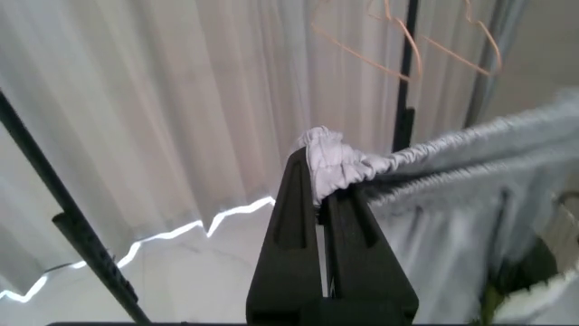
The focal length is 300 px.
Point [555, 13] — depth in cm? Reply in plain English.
I'd estimate 114.9 cm.
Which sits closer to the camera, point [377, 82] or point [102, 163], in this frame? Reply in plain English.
It's point [102, 163].
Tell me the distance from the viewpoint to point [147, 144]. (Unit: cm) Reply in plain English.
The depth is 117.4 cm.
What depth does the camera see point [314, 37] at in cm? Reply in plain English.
Depth: 119.3 cm.
